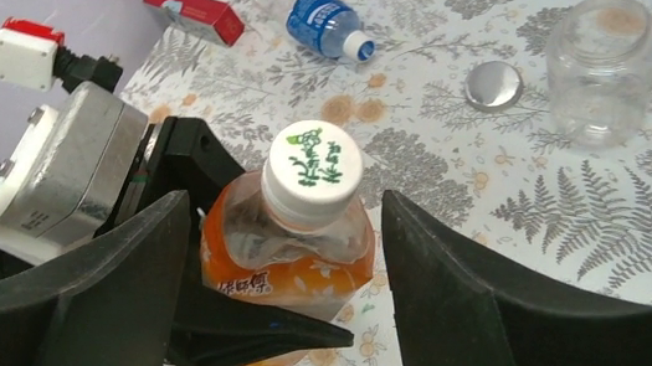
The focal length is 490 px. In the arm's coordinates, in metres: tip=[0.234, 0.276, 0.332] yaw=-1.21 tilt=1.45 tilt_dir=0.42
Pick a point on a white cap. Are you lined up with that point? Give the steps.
White cap: at (311, 178)
Going straight down, the gripper lands at: (288, 206)
Offset right in the picture ≈ 0.012 m
Offset up in the picture ≈ 0.003 m
Picture right, in the arm's axes = (cos(yaw), sin(yaw)) = (cos(-1.21), sin(-1.21)) = (0.353, -0.936)
Picture up, in the arm's axes = (-sin(yaw), cos(yaw)) = (0.936, 0.353)
Move = offset right × picture right + offset up × picture up = 0.012 × (0.353, -0.936) + 0.003 × (0.936, 0.353) = (0.007, -0.010) m
Goal = tip + move = (0.234, 0.276) + (0.007, -0.010) = (0.241, 0.266) m
Distance to move = √(0.007² + (-0.010)²) = 0.012 m
Lined up (within 0.02 m)? 0.012 < 0.02, so yes
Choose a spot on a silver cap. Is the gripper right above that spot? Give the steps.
Silver cap: at (493, 84)
Going straight down, the gripper lands at: (288, 206)
Offset right in the picture ≈ 0.067 m
Offset up in the picture ≈ 0.234 m
Picture right, in the arm's axes = (cos(yaw), sin(yaw)) = (cos(-1.21), sin(-1.21)) = (0.353, -0.936)
Picture up, in the arm's axes = (-sin(yaw), cos(yaw)) = (0.936, 0.353)
Move = offset right × picture right + offset up × picture up = 0.067 × (0.353, -0.936) + 0.234 × (0.936, 0.353) = (0.243, 0.020) m
Goal = tip + move = (0.234, 0.276) + (0.243, 0.020) = (0.477, 0.296) m
Distance to move = √(0.243² + 0.020²) = 0.244 m
Lined up (within 0.02 m)? 0.244 ≥ 0.02, so no
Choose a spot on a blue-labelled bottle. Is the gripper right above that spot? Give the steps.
Blue-labelled bottle: at (317, 17)
Going straight down, the gripper lands at: (288, 206)
Offset right in the picture ≈ -0.092 m, after correcting for the viewing angle (in raw pixels, the point is right of the landing spot)
Offset up in the picture ≈ 0.351 m
Picture right, in the arm's axes = (cos(yaw), sin(yaw)) = (cos(-1.21), sin(-1.21)) = (0.353, -0.936)
Picture up, in the arm's axes = (-sin(yaw), cos(yaw)) = (0.936, 0.353)
Move = offset right × picture right + offset up × picture up = -0.092 × (0.353, -0.936) + 0.351 × (0.936, 0.353) = (0.296, 0.210) m
Goal = tip + move = (0.234, 0.276) + (0.296, 0.210) = (0.530, 0.486) m
Distance to move = √(0.296² + 0.210²) = 0.363 m
Lined up (within 0.02 m)? 0.363 ≥ 0.02, so no
